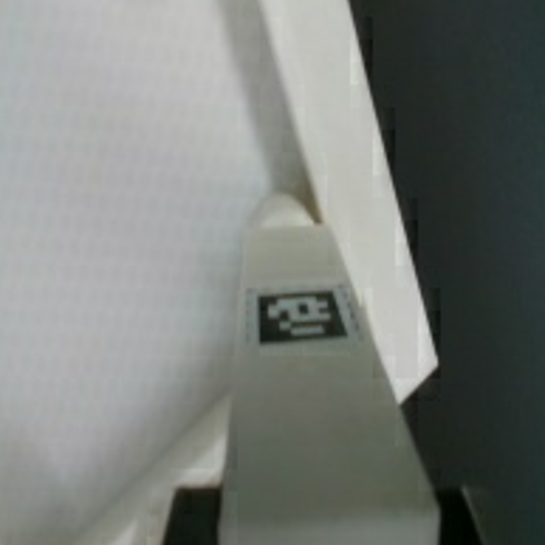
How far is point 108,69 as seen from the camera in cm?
18.5

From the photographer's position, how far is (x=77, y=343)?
0.199 metres

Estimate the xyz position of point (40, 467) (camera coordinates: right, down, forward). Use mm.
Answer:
(-104, 49, 205)

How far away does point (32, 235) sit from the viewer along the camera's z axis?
192 millimetres

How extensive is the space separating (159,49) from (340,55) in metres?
0.075

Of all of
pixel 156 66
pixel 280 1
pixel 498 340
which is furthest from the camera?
pixel 498 340

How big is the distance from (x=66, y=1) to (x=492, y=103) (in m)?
0.182

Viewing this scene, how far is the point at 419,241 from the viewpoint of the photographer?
0.669ft

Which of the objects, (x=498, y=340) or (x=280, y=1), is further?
(x=498, y=340)

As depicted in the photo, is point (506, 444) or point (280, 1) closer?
point (280, 1)

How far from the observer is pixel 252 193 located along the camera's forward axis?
194 mm

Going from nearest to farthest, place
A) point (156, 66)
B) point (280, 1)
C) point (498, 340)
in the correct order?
point (280, 1) < point (156, 66) < point (498, 340)

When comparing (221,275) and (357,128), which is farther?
(221,275)

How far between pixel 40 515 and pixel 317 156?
0.156m

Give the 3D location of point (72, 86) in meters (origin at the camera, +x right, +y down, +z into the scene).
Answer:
(-0.081, -0.043, 0.185)

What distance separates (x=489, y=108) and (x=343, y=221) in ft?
0.267

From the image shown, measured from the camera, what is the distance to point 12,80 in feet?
0.602

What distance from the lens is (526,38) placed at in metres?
0.195

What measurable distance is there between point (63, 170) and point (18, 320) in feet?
0.139

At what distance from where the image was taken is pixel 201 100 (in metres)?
0.188

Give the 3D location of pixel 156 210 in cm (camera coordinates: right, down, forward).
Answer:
(-4.9, -1.5, 19.3)

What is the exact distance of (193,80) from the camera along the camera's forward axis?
0.187 metres
